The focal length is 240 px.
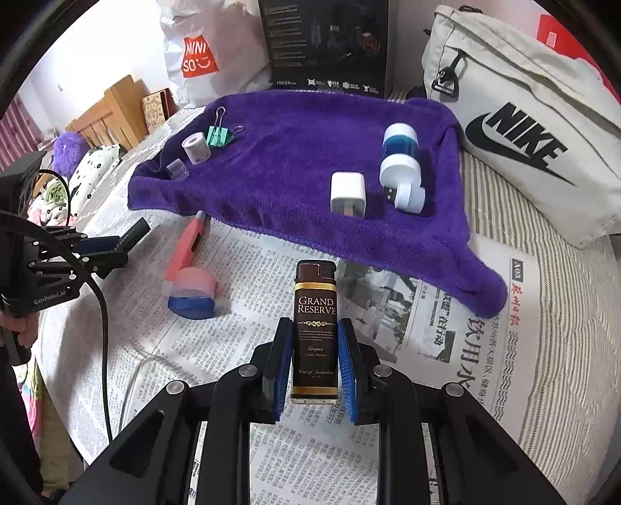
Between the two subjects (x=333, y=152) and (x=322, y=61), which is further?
(x=322, y=61)

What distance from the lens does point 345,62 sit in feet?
0.91

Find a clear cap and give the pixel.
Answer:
(177, 169)

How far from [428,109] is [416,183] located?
0.452 feet

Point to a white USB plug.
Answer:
[409, 197]

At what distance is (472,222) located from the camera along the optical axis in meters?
0.18

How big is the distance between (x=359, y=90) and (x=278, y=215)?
0.31 meters

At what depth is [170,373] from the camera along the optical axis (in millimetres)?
135

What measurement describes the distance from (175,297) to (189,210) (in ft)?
0.32

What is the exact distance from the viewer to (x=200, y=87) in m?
0.32

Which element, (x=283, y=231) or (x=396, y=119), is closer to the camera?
(x=283, y=231)

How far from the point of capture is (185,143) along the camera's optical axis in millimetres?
234

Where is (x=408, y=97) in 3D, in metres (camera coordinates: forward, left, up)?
(0.311, -0.158, 0.282)

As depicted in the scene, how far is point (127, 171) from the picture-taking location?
29.4 cm

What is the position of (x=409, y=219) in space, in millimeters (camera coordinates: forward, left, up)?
(182, -76, 36)

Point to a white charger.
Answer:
(348,192)

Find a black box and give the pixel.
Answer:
[326,42]

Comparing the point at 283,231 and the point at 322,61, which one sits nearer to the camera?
the point at 283,231

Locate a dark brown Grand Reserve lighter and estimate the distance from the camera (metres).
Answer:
(314, 310), 0.122 metres

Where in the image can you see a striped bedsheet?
(562, 310)

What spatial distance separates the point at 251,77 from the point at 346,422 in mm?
507

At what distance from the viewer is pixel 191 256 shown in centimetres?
18.4

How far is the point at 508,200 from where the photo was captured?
195 millimetres
